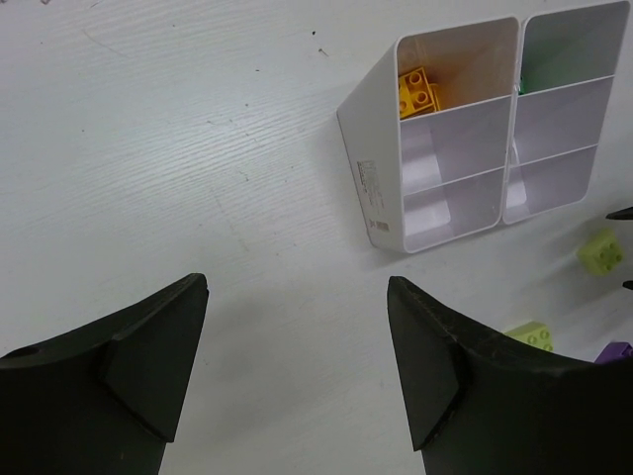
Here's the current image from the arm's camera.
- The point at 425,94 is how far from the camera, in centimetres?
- Depth: 30.7 cm.
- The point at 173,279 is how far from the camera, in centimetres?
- Depth: 34.1 cm.
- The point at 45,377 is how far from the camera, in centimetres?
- Depth: 6.1 cm.
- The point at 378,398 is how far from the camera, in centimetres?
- Depth: 38.8 cm.
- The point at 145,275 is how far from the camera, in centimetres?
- Depth: 33.6 cm.
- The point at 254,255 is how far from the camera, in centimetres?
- Depth: 35.7 cm.
